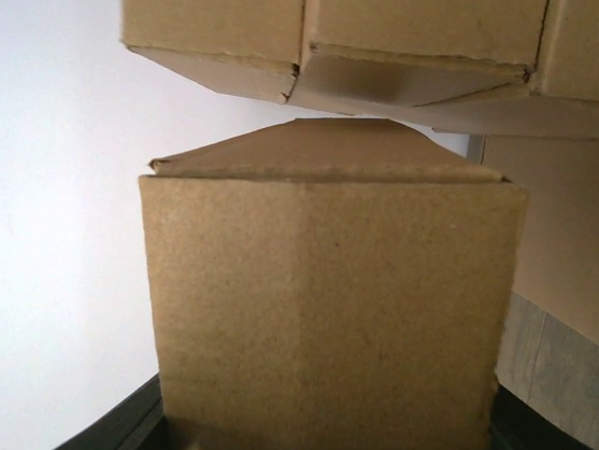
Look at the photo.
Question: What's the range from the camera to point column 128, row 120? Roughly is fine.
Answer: around 43 centimetres

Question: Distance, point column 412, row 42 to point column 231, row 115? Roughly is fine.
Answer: around 35 centimetres

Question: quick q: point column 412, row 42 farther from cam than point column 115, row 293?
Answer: no

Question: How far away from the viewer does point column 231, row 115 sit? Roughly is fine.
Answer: around 44 centimetres

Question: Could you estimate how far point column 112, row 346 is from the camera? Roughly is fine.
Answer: around 49 centimetres

